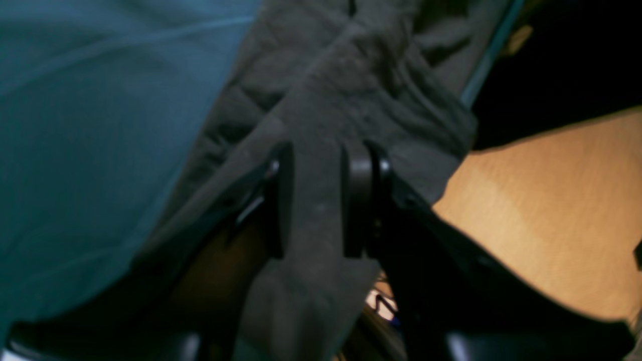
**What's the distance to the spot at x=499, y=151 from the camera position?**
1059 millimetres

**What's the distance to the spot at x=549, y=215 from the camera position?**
1079 millimetres

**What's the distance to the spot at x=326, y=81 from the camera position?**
163 millimetres

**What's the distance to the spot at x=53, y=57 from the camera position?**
174 millimetres

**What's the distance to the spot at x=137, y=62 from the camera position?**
182 millimetres

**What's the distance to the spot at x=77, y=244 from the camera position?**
170 millimetres

